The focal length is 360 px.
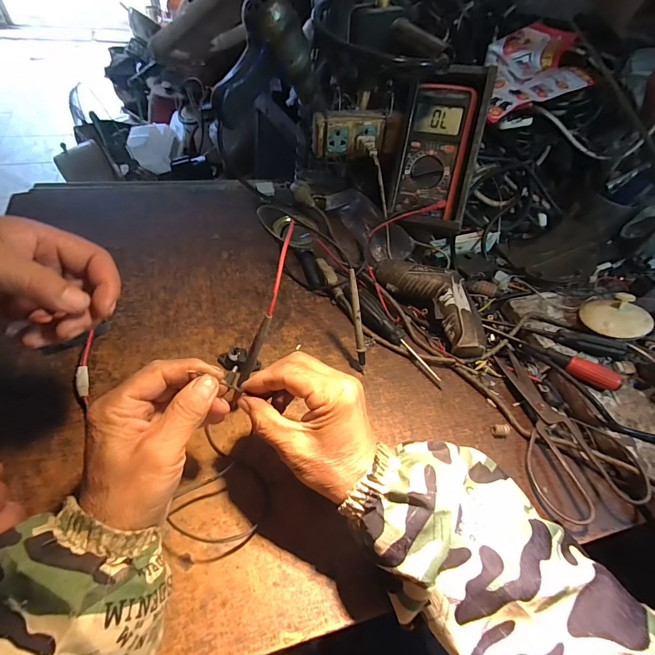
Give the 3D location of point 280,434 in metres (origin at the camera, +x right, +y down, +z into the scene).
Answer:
(-0.035, 0.080, 0.266)

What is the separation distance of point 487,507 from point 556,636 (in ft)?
0.287

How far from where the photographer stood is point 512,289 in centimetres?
55.7

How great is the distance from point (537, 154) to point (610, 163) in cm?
11.7

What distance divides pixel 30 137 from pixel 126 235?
225.9 centimetres

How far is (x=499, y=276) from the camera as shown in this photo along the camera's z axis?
1.812 ft

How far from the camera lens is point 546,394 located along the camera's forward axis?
44.4 cm

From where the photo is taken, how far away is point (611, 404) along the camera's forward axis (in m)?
0.422

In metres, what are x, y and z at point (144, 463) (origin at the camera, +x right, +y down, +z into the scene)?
(-0.113, 0.084, 0.220)

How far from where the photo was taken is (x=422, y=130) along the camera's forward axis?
517 mm

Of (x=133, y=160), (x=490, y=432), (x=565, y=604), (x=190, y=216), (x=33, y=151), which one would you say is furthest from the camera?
(x=33, y=151)

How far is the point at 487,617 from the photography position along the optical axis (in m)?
0.246

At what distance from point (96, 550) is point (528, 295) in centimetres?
55.7

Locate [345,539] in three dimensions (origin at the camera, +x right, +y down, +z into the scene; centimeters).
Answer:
(1.6, 18.5, 31.0)

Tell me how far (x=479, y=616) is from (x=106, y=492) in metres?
0.260

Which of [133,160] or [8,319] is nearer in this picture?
[8,319]

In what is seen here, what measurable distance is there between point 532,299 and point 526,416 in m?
0.180

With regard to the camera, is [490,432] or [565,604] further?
[490,432]

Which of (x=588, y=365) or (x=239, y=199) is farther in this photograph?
(x=239, y=199)

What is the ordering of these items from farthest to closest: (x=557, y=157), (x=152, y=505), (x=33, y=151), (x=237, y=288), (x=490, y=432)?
(x=33, y=151) → (x=557, y=157) → (x=237, y=288) → (x=490, y=432) → (x=152, y=505)

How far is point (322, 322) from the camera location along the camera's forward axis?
0.466 meters

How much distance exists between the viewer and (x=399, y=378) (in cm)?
43.5

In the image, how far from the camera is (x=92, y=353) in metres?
0.384
